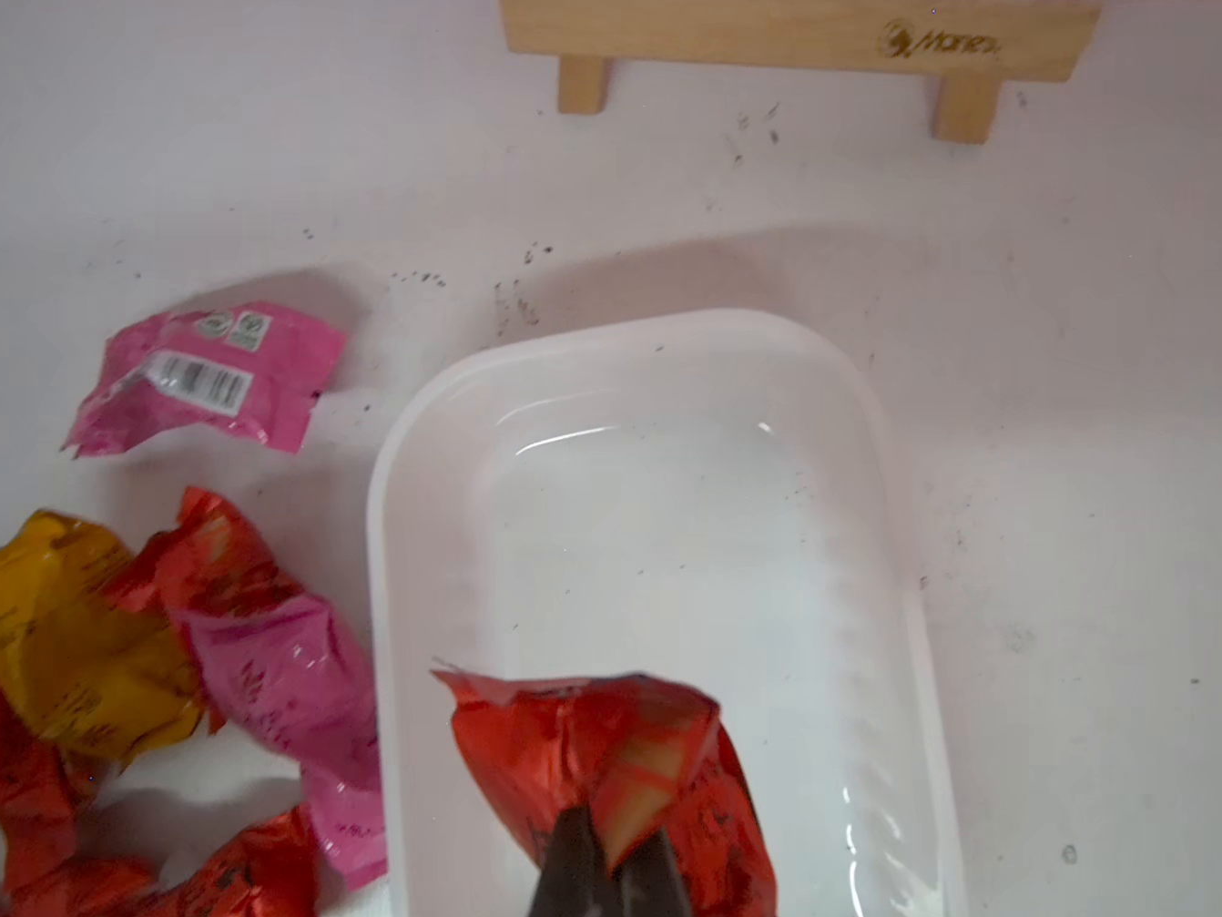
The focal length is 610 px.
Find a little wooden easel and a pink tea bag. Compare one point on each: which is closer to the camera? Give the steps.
Little wooden easel: pixel (981, 42), depth ≈ 20.2 cm
Pink tea bag: pixel (234, 368), depth ≈ 23.3 cm
Depths: 20.2 < 23.3
Closer: little wooden easel
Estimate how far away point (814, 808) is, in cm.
23.5
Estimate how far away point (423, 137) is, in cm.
28.3
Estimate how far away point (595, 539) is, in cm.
25.4
